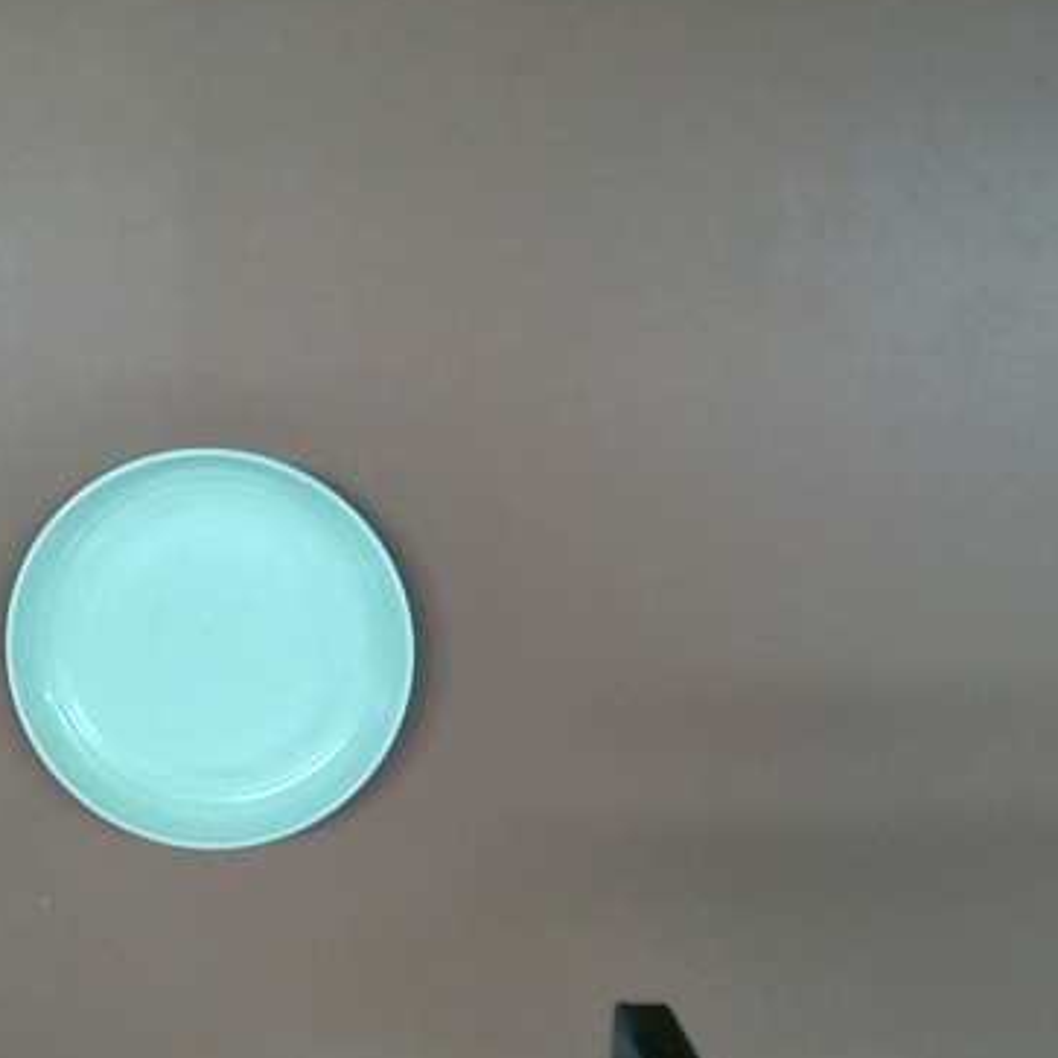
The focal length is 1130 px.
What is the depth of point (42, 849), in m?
0.59
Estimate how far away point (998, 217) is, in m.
0.53
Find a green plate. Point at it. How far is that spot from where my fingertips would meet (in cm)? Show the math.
Where the fingertips would meet: at (291, 1027), depth ≈ 16.4 cm
Green plate: at (211, 648), depth ≈ 56.9 cm
Forward = object depth - fingertip depth = 56.9 - 16.4 = 40.5 cm
Right of the fingertips ≈ -6.7 cm
Down from the fingertips ≈ -4.4 cm
Straight-line distance = sqrt(forward^2 + right^2 + down^2) = sqrt(40.5^2 + (-6.7)^2 + (-4.4)^2) = 41.3 cm
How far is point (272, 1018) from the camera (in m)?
0.61
